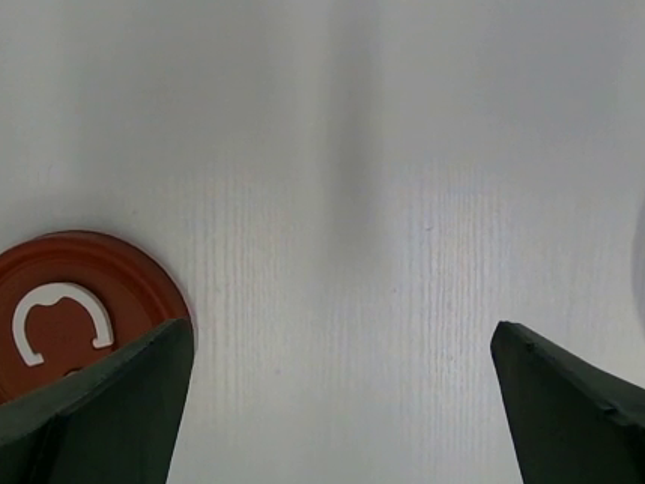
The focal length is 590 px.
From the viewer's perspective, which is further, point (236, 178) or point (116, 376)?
point (236, 178)

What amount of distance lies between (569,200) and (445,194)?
0.063 m

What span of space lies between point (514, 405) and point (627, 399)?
4.3cm

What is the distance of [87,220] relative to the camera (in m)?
0.304

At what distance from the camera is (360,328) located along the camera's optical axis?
0.998ft

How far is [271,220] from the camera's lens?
30.0cm

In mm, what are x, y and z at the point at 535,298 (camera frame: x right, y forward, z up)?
(111, 298, -29)

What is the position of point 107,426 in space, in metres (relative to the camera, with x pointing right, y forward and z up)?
(-0.036, 0.098, -0.031)

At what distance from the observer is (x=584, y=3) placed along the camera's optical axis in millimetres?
280

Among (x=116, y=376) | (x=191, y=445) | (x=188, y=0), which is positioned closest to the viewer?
(x=116, y=376)

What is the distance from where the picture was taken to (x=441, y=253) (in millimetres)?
298

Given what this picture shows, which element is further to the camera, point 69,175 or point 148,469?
point 69,175

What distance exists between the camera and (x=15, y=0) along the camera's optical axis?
0.293 metres

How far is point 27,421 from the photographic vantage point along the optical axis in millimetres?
85

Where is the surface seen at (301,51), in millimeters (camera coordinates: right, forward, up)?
(-10, 289, 92)

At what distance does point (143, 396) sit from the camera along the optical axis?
0.377 ft

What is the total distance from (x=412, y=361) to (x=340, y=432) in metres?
0.055

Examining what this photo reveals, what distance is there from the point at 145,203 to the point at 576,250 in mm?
221

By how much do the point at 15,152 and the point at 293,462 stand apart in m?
0.215

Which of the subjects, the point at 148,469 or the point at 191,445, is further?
the point at 191,445

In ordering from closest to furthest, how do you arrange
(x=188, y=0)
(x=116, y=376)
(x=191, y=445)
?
(x=116, y=376), (x=188, y=0), (x=191, y=445)

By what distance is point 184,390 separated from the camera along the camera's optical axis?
0.467 ft

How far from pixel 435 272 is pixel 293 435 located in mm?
116
